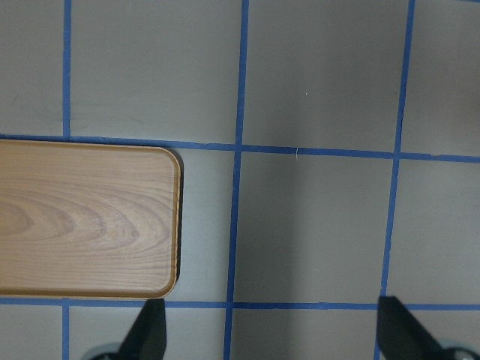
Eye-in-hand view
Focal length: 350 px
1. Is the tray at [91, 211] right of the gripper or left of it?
I'm going with left.
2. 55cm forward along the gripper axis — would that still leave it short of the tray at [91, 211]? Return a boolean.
false
